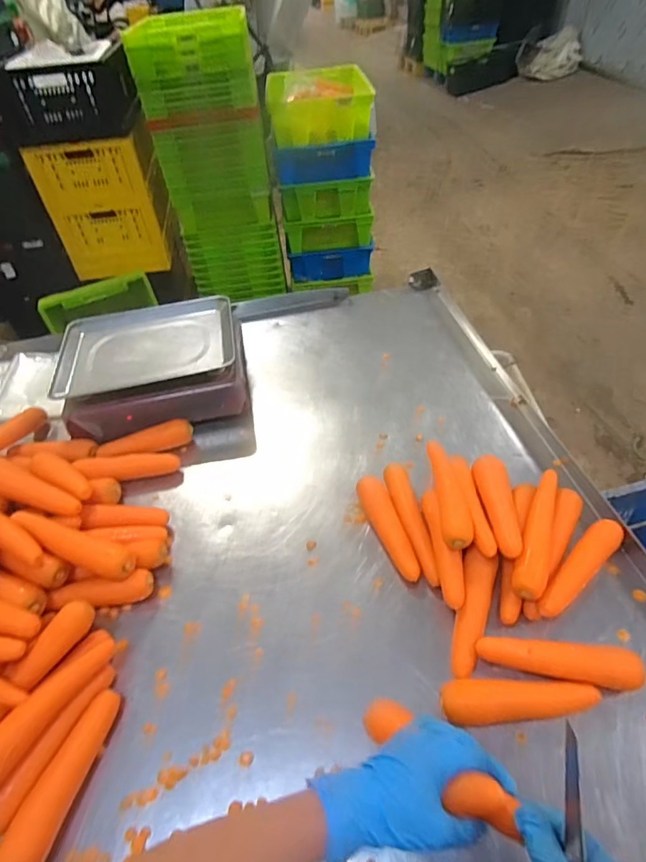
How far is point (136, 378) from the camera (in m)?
0.877
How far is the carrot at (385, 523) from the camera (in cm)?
68.0
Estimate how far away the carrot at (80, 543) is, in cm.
64.5
